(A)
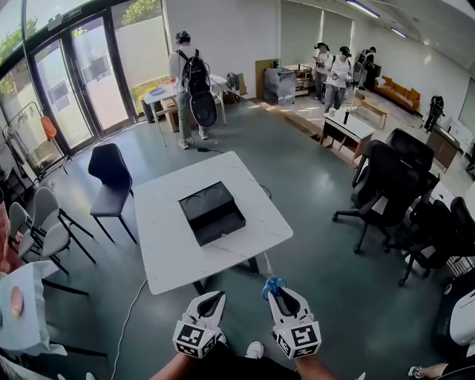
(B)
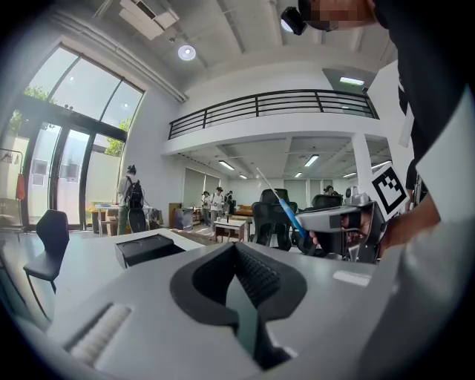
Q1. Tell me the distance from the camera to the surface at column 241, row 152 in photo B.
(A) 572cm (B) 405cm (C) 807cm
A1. B

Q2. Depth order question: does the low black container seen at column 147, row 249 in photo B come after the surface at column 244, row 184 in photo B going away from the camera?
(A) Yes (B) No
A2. B

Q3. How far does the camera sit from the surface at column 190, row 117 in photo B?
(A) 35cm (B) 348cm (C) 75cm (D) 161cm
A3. B

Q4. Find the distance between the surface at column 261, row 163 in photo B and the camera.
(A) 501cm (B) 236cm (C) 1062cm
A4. A

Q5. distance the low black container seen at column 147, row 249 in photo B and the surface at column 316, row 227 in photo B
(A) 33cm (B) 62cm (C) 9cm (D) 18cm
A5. B

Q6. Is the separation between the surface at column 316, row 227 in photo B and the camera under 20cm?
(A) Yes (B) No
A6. A

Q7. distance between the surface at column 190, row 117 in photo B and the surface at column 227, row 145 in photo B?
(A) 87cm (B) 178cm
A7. B

